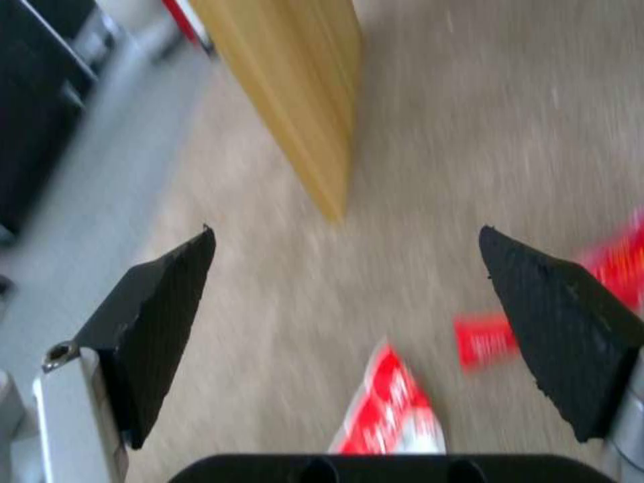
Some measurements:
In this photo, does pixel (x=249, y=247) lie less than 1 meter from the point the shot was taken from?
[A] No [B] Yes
[B]
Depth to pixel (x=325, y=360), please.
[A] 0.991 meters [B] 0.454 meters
[B]
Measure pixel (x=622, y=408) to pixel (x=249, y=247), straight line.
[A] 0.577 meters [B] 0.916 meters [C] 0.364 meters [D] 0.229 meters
[A]
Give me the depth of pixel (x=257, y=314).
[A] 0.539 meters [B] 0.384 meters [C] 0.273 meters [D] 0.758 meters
[A]
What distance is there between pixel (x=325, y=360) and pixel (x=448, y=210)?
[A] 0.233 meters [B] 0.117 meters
[A]
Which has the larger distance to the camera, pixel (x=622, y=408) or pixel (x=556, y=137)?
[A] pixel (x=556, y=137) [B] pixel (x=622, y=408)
[A]
